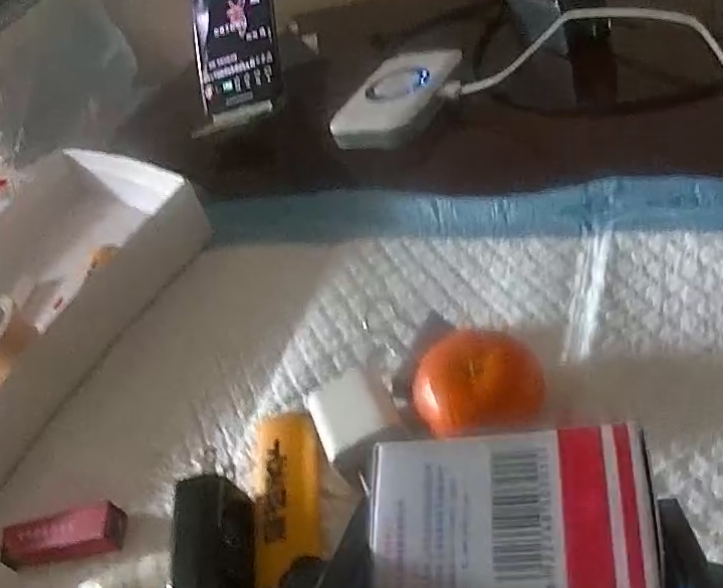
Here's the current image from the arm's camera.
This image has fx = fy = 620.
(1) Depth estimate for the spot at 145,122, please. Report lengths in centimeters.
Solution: Somewhere near 58.5 centimeters.
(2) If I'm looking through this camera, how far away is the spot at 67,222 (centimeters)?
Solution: The depth is 48.0 centimeters.
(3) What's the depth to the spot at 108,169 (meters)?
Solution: Close to 0.441 meters.
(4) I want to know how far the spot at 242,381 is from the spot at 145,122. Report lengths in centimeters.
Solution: It comes to 42.0 centimeters.
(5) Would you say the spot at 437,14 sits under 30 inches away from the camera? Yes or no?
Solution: Yes
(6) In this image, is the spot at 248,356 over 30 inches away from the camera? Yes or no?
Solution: No
